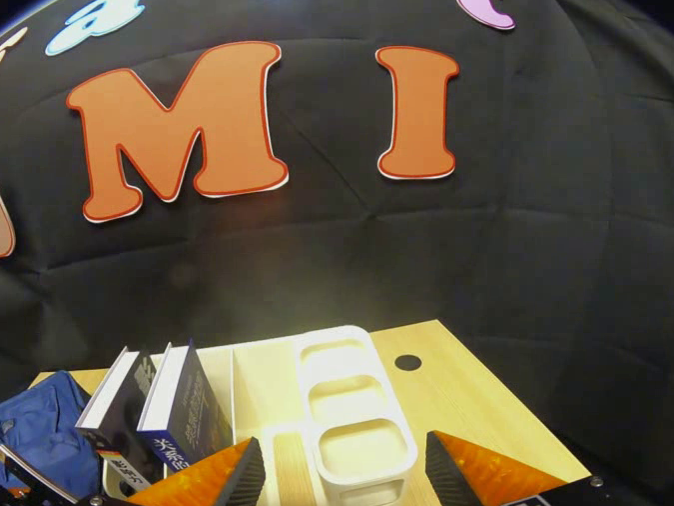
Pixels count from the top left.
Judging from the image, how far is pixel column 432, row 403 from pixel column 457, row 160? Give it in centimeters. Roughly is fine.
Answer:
48 cm.
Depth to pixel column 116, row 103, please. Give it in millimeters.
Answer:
358 mm.
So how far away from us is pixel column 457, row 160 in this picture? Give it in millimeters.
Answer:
546 mm.
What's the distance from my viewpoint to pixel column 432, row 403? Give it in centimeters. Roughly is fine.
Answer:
45 cm.
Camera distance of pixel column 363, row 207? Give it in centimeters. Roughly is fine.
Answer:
55 cm.
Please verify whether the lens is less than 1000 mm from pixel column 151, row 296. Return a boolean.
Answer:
True
